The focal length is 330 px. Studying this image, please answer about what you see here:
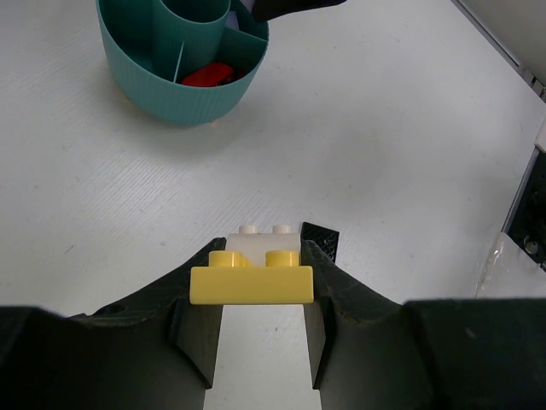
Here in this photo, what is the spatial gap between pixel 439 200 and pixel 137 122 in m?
0.410

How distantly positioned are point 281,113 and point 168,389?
1.242 ft

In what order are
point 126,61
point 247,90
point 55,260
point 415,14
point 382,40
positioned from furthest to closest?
point 415,14
point 382,40
point 247,90
point 55,260
point 126,61

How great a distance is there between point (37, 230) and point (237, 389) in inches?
9.41

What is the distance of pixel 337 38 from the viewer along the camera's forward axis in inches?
18.70

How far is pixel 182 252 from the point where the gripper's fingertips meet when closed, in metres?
0.208

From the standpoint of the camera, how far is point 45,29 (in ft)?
1.101

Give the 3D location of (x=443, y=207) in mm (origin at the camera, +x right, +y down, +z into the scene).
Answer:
(241, -4, 477)

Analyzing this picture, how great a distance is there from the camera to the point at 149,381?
64mm

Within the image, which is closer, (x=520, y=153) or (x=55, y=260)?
(x=55, y=260)

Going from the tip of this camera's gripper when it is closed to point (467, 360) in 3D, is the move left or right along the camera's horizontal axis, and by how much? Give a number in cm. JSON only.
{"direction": "right", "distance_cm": 2.4}

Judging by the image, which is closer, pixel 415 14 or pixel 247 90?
pixel 247 90

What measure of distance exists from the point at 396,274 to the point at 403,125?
0.216 m

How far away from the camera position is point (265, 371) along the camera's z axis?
0.341 meters

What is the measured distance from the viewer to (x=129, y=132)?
1.125 ft

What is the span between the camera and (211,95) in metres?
0.291

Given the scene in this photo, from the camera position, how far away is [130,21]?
0.301 metres

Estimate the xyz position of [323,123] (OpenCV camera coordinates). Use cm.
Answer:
(6.3, -11.2, 43.4)

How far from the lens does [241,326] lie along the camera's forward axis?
1.122 ft

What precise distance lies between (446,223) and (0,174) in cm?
52.4

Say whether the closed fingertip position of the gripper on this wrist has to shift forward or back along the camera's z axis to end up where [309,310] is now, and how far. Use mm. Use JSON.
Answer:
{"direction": "back", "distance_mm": 44}

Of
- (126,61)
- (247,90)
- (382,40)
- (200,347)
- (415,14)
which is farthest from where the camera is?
(415,14)

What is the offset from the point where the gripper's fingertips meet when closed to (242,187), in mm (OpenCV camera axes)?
(-31, -41, 226)

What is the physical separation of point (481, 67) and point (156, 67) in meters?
0.556

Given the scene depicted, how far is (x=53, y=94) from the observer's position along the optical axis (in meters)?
0.325

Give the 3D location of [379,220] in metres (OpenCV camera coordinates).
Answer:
(0.134, 0.014, 0.432)

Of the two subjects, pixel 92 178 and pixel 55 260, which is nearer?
pixel 55 260
